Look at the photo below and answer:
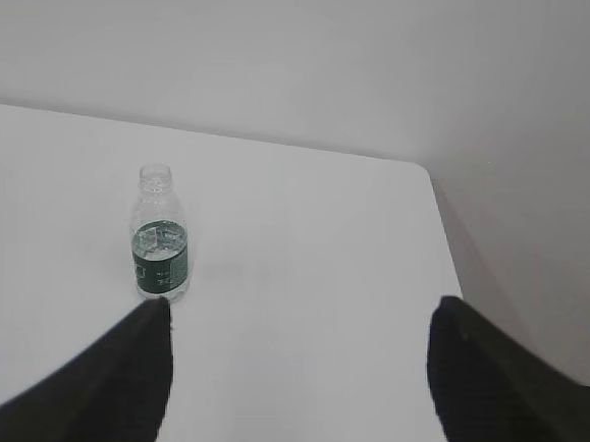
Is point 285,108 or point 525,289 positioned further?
point 525,289

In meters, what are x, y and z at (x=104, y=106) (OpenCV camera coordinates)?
(-0.314, -0.189, 0.831)

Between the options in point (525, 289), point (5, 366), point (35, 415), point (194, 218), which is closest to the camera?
point (35, 415)

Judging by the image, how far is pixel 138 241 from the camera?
0.512 meters

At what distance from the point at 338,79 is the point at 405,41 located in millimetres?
112

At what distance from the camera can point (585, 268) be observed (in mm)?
1014

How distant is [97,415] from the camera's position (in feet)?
0.255

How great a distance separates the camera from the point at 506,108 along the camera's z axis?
2.542ft

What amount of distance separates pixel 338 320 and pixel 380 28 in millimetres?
412

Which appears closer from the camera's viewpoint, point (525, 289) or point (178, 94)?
point (178, 94)

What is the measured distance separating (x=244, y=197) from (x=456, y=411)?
633 millimetres

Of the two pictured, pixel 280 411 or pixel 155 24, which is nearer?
pixel 280 411

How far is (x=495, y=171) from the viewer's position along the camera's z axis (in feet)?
2.832

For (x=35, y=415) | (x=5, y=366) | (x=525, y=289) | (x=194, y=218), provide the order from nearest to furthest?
(x=35, y=415), (x=5, y=366), (x=194, y=218), (x=525, y=289)

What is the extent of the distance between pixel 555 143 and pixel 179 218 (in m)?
0.628

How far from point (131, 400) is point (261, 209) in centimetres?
61.9

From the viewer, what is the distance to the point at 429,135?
82.3cm

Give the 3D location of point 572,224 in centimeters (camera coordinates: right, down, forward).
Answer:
(51.7, 0.6, 93.3)

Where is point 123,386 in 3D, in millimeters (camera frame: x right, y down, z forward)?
(-30, 29, 89)

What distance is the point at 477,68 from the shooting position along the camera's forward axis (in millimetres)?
733

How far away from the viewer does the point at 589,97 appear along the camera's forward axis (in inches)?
29.51

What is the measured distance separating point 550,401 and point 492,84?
0.758m

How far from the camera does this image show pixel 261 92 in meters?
0.789
